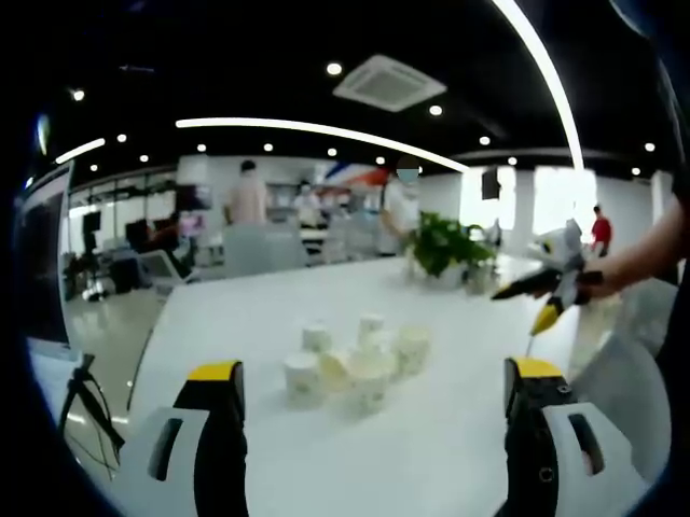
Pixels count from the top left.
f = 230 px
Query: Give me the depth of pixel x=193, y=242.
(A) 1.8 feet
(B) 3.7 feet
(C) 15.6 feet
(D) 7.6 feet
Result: D
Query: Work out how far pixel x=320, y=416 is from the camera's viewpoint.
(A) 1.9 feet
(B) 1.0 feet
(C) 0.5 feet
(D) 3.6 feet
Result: B
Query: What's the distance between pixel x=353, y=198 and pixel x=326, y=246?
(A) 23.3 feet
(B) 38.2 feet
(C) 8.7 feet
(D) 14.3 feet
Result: C
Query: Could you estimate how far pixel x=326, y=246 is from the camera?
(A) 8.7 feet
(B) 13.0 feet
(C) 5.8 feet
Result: A
